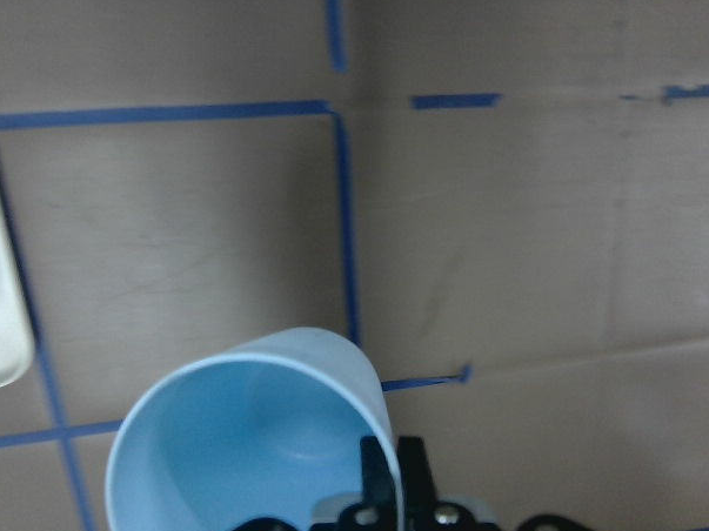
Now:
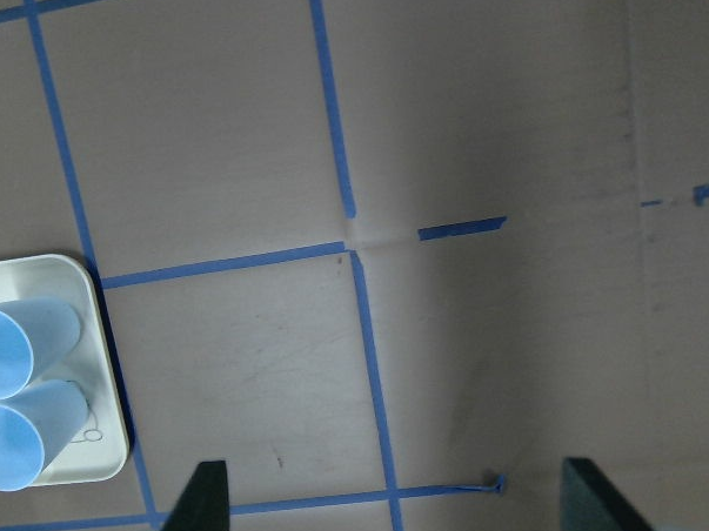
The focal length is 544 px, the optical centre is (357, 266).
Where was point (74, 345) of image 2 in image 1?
out of view
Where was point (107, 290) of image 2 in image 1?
[7, 135]
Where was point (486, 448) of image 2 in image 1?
[451, 339]
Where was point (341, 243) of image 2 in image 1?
[325, 103]
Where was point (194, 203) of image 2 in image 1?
[144, 29]
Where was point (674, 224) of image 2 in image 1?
[644, 120]
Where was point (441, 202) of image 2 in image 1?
[439, 68]
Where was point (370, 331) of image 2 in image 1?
[348, 210]
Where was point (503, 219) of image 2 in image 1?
[498, 96]
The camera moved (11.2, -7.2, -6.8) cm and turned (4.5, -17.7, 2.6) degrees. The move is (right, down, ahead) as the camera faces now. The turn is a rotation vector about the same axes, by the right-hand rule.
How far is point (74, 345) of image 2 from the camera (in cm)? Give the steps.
Same point in image 1: out of view, so can't triangulate
Estimated depth ≈ 50.3 cm
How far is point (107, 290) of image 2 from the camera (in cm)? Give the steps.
Same point in image 1: (7, 135)
Lens distortion: small
Without the rotation = (7, 135) rotated by (-4.5, 17.7, -2.6) degrees = (210, 204)
Parallax in x = 210 − 107 = 103 px
Pixels from centre = 210 − 357 = -147 px
Depth = (focal length × move right − pixels from centre × move ahead) ÷ parallax = (544 × 11.2 − (-147) × (-6.8)) ÷ 103 = (6092.8 − 999.6) ÷ 103 = 5093.2 ÷ 103 = 49.4 cm
